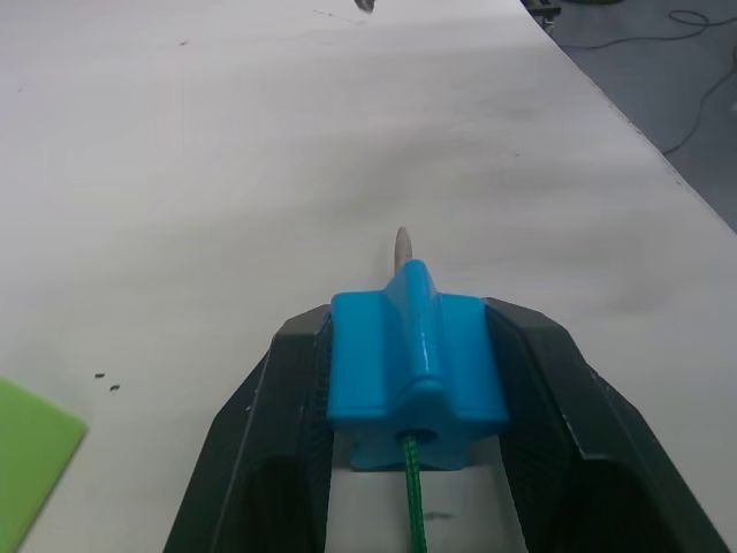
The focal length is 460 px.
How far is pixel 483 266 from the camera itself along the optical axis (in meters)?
0.127

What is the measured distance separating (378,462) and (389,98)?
6.29 inches

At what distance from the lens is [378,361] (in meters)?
0.081

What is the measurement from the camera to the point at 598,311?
0.378 feet

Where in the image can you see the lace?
(413, 499)

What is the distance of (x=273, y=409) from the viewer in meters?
0.064

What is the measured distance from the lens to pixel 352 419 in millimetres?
74

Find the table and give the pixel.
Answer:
[229,173]

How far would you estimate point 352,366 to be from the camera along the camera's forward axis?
0.264ft

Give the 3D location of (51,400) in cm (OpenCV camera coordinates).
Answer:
(-7.5, 3.0, 10.6)

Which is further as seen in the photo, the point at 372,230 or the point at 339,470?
the point at 372,230

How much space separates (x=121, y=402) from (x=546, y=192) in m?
0.136

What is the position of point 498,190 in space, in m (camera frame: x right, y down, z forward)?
(0.043, -0.028, 0.150)

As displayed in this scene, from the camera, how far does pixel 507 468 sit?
78 millimetres

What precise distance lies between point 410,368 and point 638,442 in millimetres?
32

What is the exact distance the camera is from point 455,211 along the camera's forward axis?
144 mm

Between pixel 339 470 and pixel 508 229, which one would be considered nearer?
pixel 339 470

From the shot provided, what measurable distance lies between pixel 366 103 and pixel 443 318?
0.139 meters

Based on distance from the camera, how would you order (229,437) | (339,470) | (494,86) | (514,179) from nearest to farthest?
(229,437), (339,470), (514,179), (494,86)

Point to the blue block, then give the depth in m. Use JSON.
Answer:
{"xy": [416, 377], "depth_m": 0.070}
